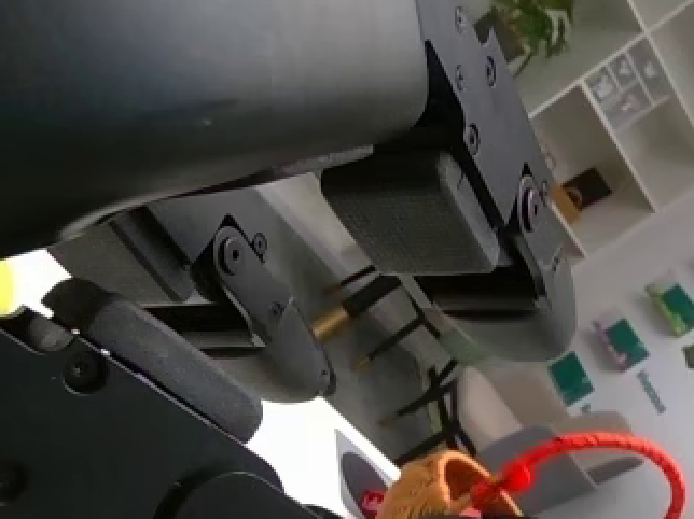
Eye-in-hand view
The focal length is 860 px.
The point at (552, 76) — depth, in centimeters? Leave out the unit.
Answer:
383.4
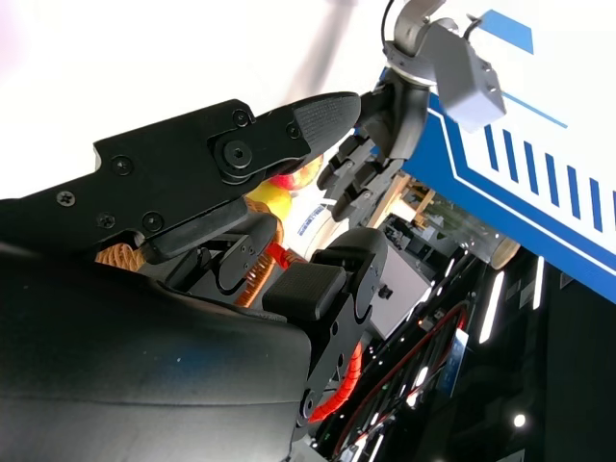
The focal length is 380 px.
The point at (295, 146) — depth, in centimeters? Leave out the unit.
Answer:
9.0
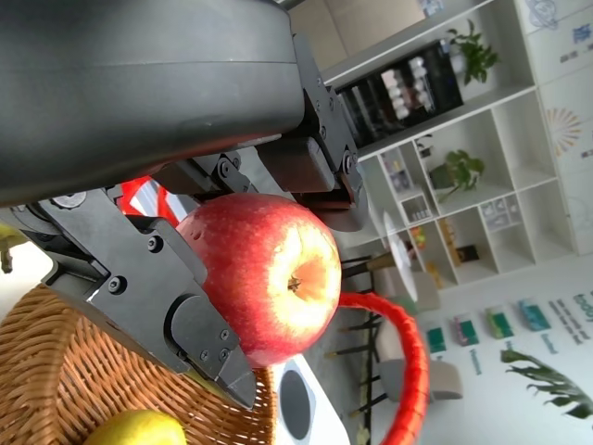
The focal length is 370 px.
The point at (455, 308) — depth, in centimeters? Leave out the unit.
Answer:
353.1
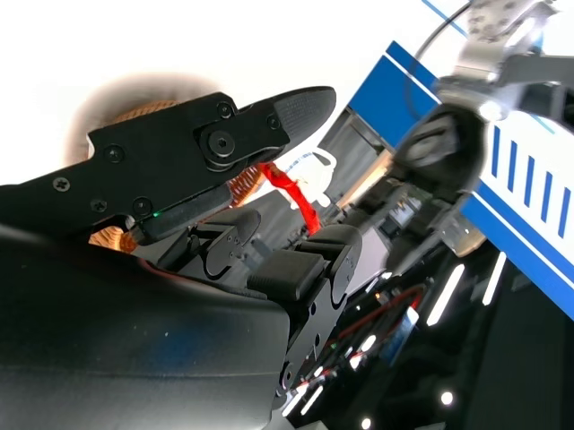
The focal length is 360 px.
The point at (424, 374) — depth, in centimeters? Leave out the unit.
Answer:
370.8
